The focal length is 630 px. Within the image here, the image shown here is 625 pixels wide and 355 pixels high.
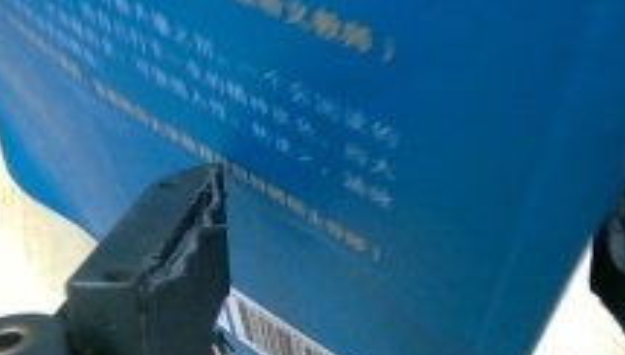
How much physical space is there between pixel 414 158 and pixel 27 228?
0.522 ft

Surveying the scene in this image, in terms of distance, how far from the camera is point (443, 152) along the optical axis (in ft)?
0.28

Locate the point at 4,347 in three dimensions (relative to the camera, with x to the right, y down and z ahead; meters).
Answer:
(-0.031, 0.017, 0.066)

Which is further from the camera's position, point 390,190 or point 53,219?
point 53,219

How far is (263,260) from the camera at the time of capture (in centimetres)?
13.3

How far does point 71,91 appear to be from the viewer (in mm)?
146

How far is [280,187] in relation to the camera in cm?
10.9

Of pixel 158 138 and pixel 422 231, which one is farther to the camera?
pixel 158 138

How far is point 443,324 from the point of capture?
0.11 m

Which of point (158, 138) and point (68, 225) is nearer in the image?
point (158, 138)

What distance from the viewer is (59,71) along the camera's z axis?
144mm

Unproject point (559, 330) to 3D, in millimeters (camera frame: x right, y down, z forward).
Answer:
(70, 43, 176)

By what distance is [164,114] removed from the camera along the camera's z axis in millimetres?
125

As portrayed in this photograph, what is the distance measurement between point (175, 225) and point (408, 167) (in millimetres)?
33

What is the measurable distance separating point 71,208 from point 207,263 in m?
0.13

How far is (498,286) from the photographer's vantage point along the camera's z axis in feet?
0.31

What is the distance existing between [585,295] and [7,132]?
179 millimetres
